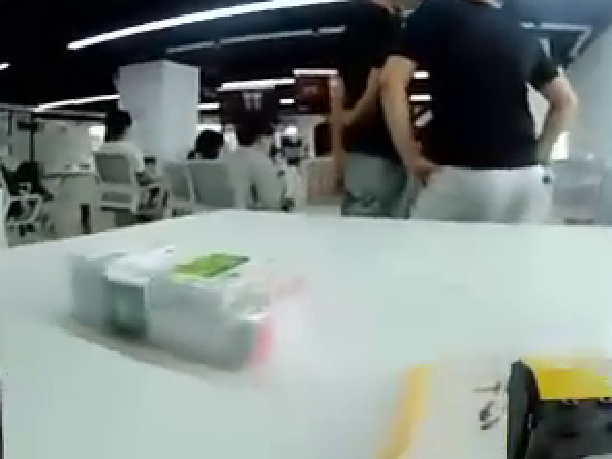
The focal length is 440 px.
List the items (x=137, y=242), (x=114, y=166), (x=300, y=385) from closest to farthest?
(x=300, y=385)
(x=137, y=242)
(x=114, y=166)

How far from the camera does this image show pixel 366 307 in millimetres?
505

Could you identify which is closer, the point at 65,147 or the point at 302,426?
the point at 302,426

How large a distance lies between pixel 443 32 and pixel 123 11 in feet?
13.179

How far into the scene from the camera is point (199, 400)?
0.289 m

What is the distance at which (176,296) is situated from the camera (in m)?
0.358

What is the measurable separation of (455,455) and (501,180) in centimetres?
115.7

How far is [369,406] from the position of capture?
0.963ft

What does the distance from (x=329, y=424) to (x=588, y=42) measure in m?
5.869

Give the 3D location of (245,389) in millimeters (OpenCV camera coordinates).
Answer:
(-43, 121, 312)

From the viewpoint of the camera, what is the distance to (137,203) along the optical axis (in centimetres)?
333.8

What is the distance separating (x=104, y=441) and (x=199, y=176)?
8.523 feet

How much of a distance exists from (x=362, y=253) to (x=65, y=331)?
1.740 feet

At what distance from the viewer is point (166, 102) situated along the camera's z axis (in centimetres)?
487.2

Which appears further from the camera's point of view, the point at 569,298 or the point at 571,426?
the point at 569,298

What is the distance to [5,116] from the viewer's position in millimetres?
4177

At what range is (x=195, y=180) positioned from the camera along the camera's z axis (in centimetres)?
273.5

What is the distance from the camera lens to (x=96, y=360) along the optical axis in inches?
12.74

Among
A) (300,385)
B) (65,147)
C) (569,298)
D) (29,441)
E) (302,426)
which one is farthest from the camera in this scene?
(65,147)

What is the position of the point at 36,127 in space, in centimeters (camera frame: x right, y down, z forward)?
(-316.5, -114.3, 434.3)

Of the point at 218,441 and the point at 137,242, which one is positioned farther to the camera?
the point at 137,242

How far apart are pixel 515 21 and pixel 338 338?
4.084ft

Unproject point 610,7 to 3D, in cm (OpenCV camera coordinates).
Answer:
(355.2, -228.6, 357.1)
